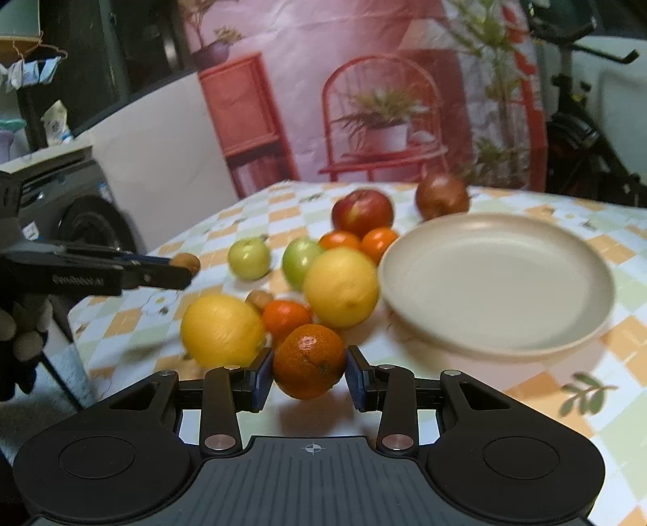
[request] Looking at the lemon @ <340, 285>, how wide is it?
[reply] 2.0 inches
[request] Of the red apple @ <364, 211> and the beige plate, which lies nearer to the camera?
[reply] The beige plate
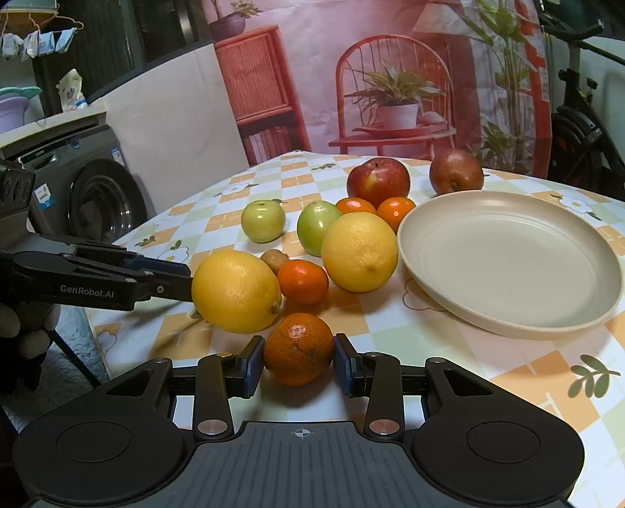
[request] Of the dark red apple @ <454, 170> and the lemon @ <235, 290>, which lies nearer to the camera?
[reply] The lemon
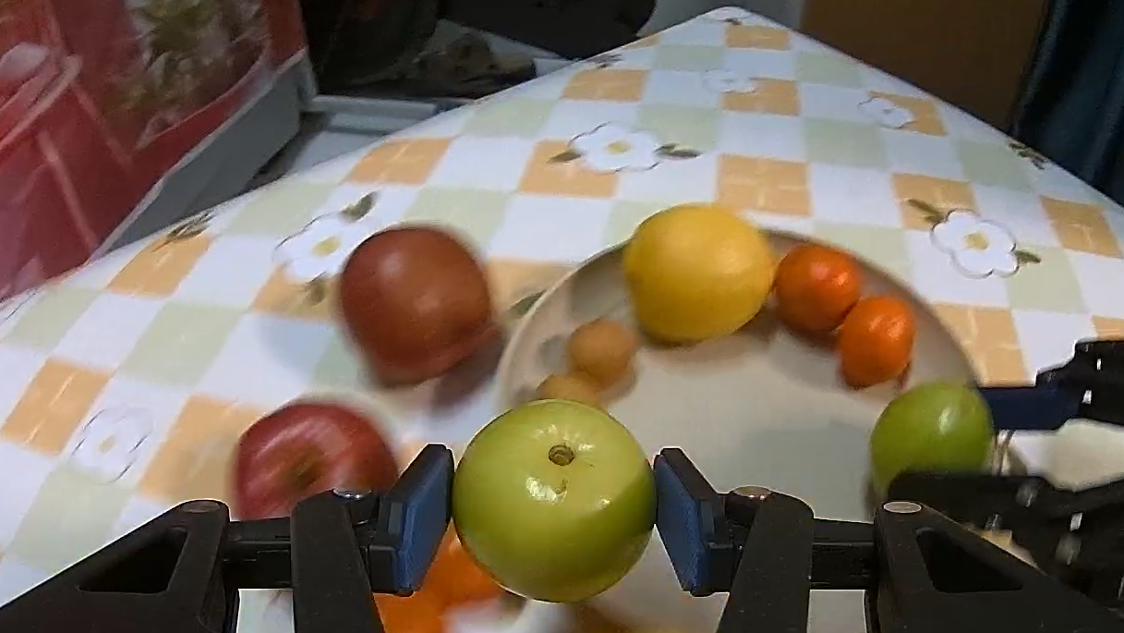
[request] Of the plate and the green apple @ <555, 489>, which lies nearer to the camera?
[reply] The green apple
